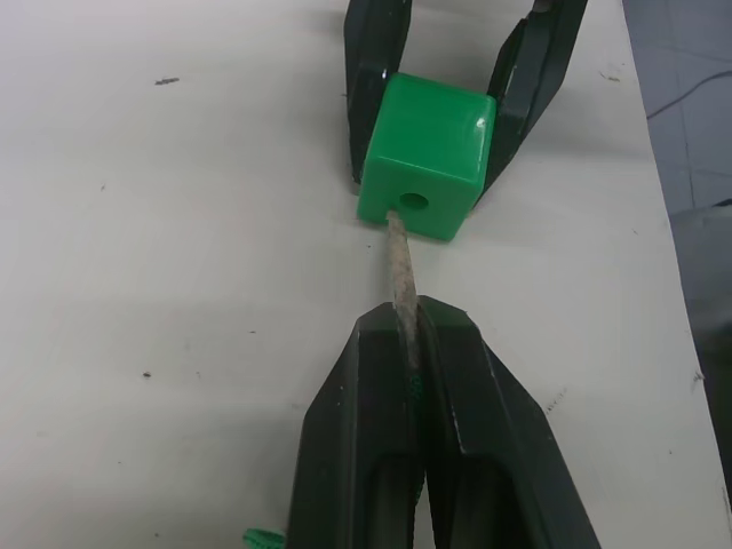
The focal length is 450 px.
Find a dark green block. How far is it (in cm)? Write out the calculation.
Pixel: (427, 154)
Edges: (409, 229), (447, 85)
Span in pixels = √((447 - 409)² + (229 - 85)²) = 149 px
Real span ≈ 3.9 cm
Distance = focal length · real span / span in pixels = 450 · 3.9 / 149 = 11.8 cm
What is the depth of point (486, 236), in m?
0.132
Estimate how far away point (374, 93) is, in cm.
12.4
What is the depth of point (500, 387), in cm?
6.7
